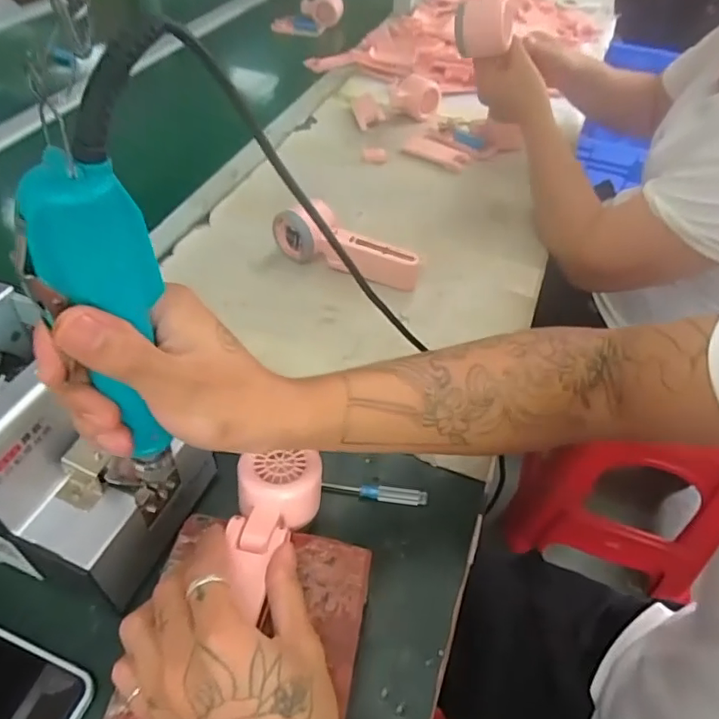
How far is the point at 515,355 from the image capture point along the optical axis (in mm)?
372

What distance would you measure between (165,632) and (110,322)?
0.547 feet

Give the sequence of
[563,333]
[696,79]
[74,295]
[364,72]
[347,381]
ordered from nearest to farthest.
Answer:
[74,295], [347,381], [563,333], [696,79], [364,72]

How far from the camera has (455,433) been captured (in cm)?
36.6

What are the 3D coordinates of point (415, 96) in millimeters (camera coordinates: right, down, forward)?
(87, -411, 878)

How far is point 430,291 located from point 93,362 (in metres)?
0.452

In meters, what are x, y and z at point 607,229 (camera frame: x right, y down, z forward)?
(0.288, -0.151, 0.652)

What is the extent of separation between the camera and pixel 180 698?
0.270 m

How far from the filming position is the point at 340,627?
1.155 ft

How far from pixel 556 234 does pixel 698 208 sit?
159 mm

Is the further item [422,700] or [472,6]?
[472,6]

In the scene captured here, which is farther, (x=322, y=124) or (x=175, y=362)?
(x=322, y=124)

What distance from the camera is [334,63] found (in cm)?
104.1

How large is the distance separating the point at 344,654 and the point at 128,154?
106.3 centimetres

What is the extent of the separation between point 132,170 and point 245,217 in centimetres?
57.5

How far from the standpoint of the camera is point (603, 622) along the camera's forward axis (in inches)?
20.47

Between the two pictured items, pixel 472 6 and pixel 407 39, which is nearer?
pixel 472 6

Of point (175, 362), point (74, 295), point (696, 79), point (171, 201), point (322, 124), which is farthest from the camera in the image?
point (171, 201)

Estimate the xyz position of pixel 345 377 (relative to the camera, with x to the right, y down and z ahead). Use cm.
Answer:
(-0.8, 1.1, 34.1)

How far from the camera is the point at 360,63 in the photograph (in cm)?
102.7

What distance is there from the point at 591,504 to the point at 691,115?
0.873 metres

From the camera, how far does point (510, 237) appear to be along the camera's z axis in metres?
0.708

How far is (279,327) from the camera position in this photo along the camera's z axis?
0.590m
